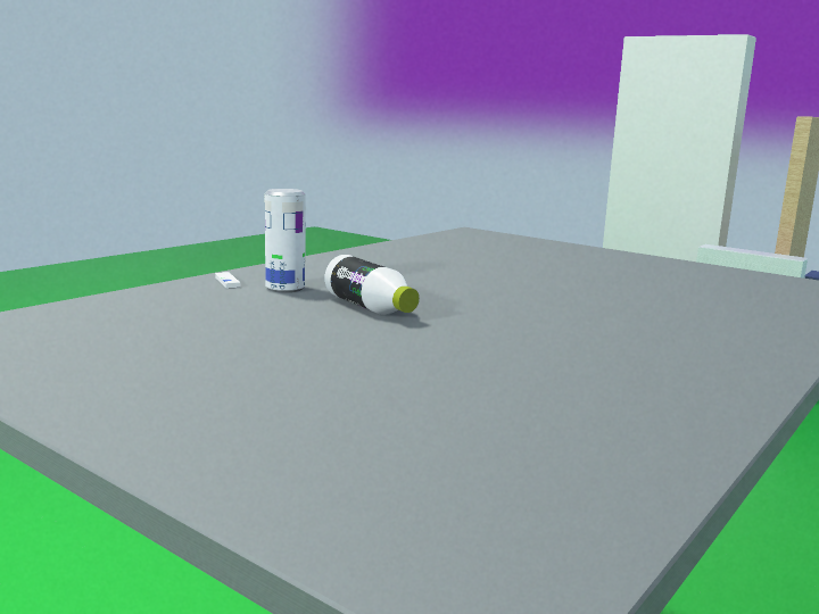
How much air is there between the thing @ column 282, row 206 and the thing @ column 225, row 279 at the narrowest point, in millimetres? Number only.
34
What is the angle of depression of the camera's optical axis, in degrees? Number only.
15
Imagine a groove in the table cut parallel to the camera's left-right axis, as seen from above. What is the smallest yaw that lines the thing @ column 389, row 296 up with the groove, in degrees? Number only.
54
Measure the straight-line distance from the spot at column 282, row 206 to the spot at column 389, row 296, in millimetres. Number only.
204
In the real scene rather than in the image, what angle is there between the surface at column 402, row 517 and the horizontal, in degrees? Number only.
0
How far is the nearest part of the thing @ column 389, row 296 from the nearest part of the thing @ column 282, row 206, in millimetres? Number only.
49
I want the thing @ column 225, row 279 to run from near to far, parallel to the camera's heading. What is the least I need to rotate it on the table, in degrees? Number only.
26
